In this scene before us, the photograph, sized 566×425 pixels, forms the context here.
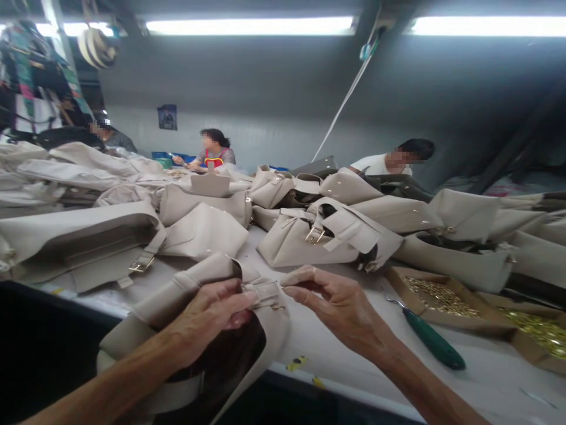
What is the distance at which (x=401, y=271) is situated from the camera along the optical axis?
0.55 m

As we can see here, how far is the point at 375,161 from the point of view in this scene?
1689 millimetres

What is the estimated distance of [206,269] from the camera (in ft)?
0.77

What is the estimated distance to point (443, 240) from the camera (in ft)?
1.99

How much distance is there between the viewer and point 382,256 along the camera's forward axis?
52.1 cm

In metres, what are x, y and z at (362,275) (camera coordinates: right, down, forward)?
(0.200, 0.217, 0.518)

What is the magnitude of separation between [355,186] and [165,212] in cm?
63.2

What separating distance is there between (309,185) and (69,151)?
0.89 meters

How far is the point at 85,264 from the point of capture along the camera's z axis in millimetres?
324

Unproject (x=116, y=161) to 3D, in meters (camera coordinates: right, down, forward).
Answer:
(-0.705, -0.289, 0.695)

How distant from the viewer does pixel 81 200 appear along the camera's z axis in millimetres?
481

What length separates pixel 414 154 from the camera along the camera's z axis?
148.2 cm

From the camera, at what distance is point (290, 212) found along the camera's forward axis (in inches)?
20.71

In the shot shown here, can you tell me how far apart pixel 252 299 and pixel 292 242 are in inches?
9.56

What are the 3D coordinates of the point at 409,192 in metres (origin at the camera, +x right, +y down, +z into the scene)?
(0.410, -0.087, 0.690)

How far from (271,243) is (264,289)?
0.823 feet

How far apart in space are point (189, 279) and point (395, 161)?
5.990ft
